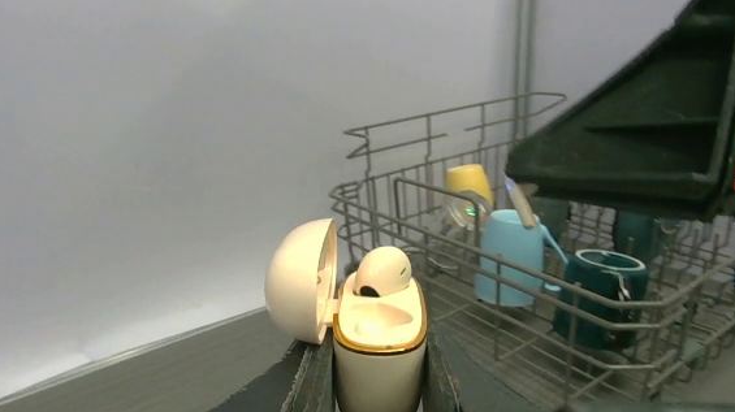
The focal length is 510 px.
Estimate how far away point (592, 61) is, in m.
0.850
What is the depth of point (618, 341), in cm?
49.9
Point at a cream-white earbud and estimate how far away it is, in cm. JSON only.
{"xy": [383, 274], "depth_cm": 13.7}
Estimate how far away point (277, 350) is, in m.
0.641
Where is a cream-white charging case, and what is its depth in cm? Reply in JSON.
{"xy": [380, 333], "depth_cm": 11.7}
